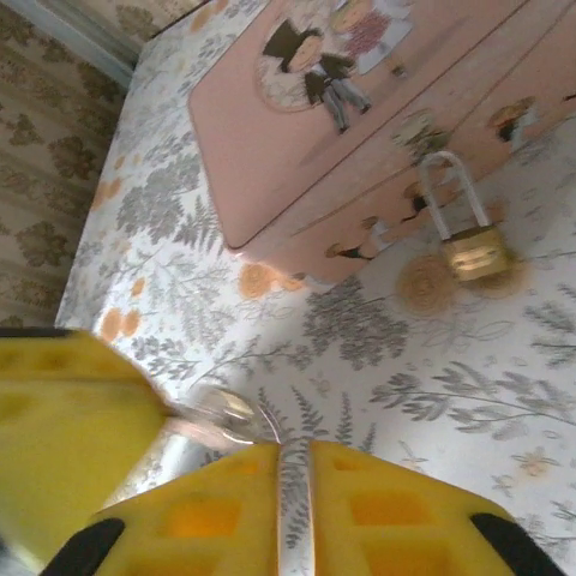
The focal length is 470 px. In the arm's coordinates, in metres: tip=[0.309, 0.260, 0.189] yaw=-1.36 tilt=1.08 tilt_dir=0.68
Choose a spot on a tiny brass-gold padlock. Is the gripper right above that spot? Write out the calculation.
Tiny brass-gold padlock: pixel (477, 252)
Where the gripper would land: (539, 491)
Gap right in the image ≈ 0.002 m
Gap up in the image ≈ 0.115 m
Image right, in the arm's axes = (cos(yaw), sin(yaw)) = (cos(-1.36), sin(-1.36)) = (0.209, -0.978)
Image up, in the arm's axes = (-sin(yaw), cos(yaw)) = (0.978, 0.209)
Move = gap right · image right + gap up · image up = 0.002 · (0.209, -0.978) + 0.115 · (0.978, 0.209) = (0.113, 0.022) m
New position = tip + move = (0.309, 0.260) + (0.113, 0.022) = (0.422, 0.282) m
Distance to move = √(0.113² + 0.022²) = 0.115 m
Lined up (within 0.02 m)? 0.115 ≥ 0.02, so no
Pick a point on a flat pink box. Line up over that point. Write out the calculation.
Flat pink box: pixel (298, 133)
Where the gripper would land: (539, 491)
Gap right in the image ≈ -0.060 m
Gap up in the image ≈ 0.189 m
Image right, in the arm's axes = (cos(yaw), sin(yaw)) = (cos(-1.36), sin(-1.36)) = (0.209, -0.978)
Image up, in the arm's axes = (-sin(yaw), cos(yaw)) = (0.978, 0.209)
Move = gap right · image right + gap up · image up = -0.060 · (0.209, -0.978) + 0.189 · (0.978, 0.209) = (0.172, 0.098) m
New position = tip + move = (0.309, 0.260) + (0.172, 0.098) = (0.481, 0.358) m
Distance to move = √(0.172² + 0.098²) = 0.198 m
Already lined up (within 0.02 m)? 0.198 ≥ 0.02, so no
